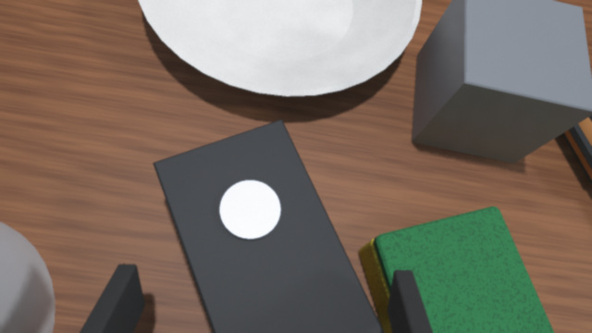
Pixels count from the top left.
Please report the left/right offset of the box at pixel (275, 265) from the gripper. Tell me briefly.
Roughly 0.3 cm to the right.
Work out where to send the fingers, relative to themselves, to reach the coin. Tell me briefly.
0.7 cm to the left, 1.7 cm up and 2.0 cm forward, gripper frame.
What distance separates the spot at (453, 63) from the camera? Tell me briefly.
Somewhere near 17.9 cm.
